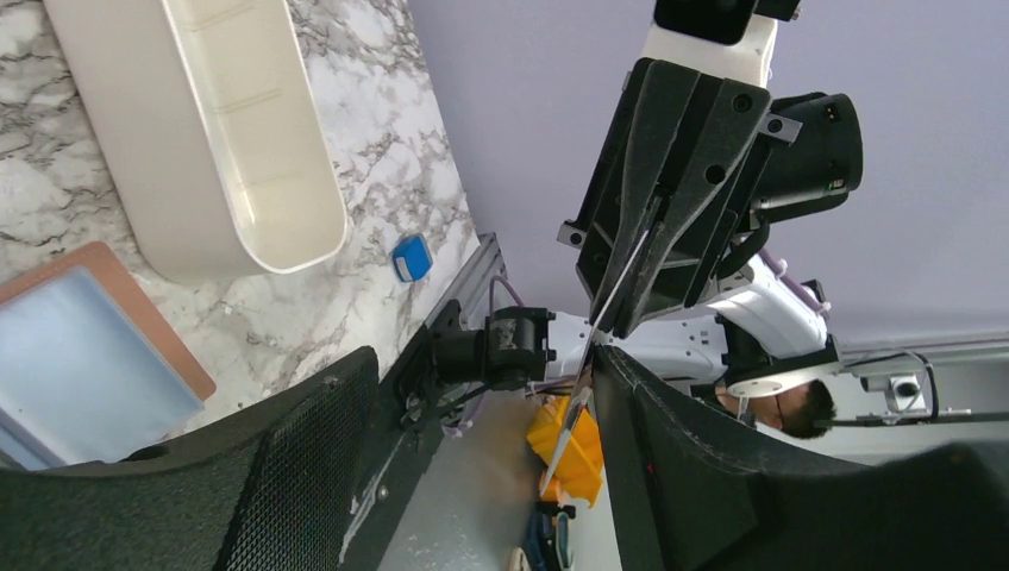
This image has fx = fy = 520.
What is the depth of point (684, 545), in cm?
7.4
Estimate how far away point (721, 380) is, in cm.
55.2
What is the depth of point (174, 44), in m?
0.248
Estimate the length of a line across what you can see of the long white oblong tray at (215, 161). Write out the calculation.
Real span: about 12.3 cm
Edges: (105, 154), (310, 95)
Span in the image = sqrt((310 - 105)^2 + (154 - 95)^2) = 213 px
